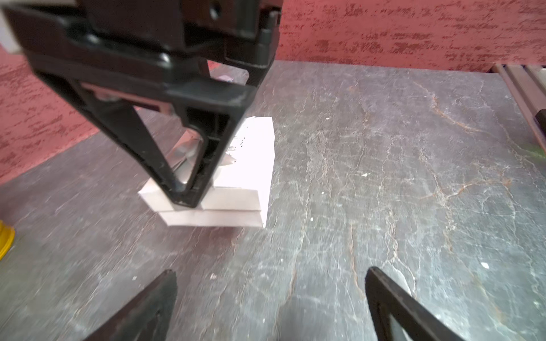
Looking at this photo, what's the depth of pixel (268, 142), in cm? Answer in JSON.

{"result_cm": 13.2}

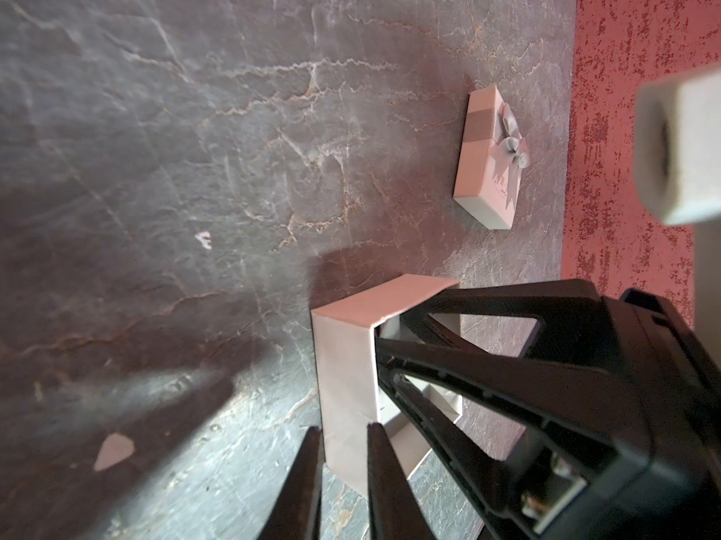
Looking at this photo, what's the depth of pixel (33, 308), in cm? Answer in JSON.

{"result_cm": 6.6}

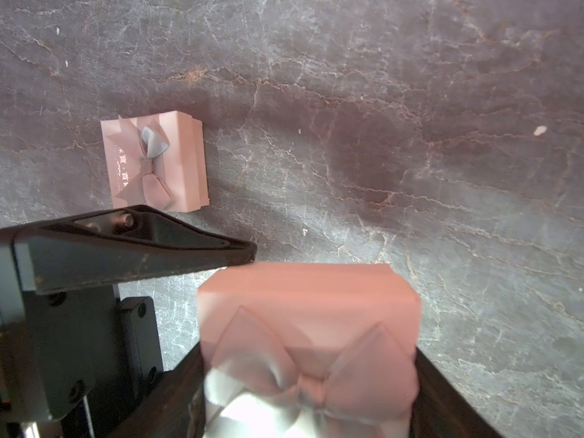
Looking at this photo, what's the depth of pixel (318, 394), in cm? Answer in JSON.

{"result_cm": 7.4}

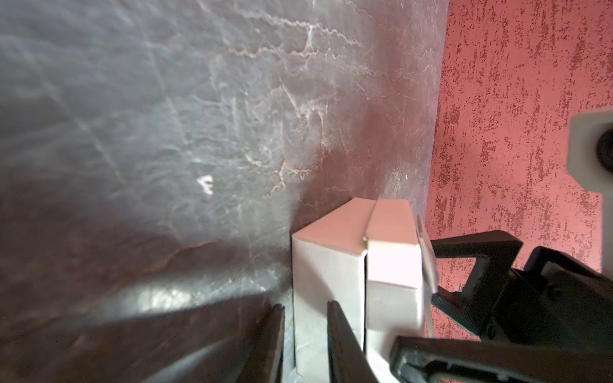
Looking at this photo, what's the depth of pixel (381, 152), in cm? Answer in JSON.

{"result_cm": 20.0}

